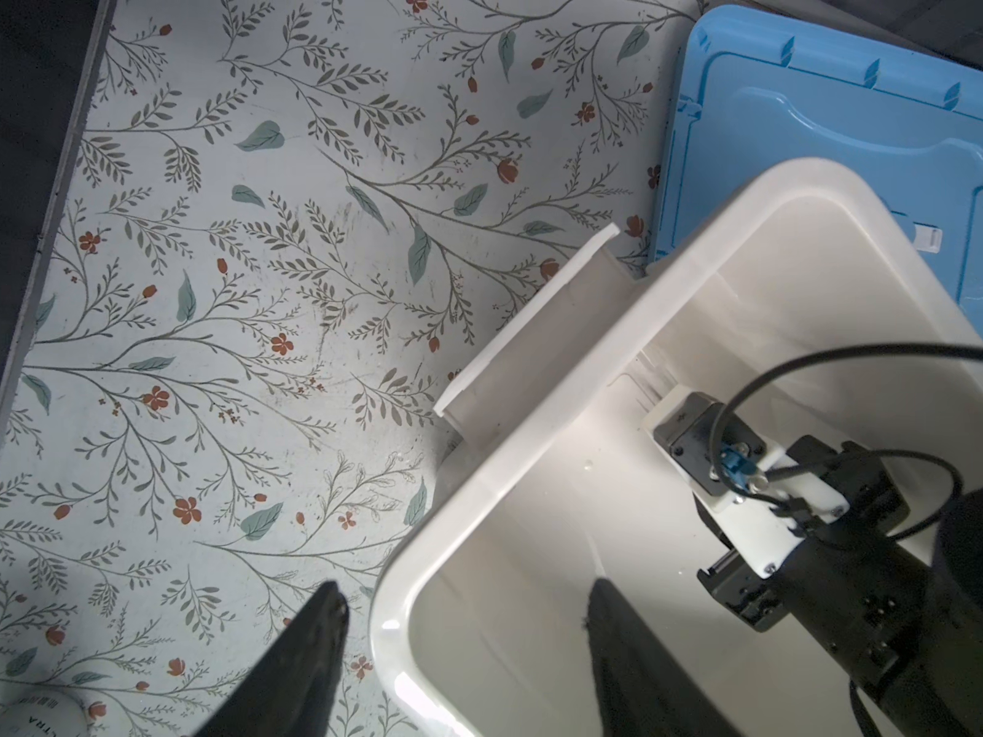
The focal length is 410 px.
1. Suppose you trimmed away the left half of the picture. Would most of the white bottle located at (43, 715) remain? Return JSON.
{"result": "no"}
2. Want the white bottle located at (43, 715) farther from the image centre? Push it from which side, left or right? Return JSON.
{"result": "right"}
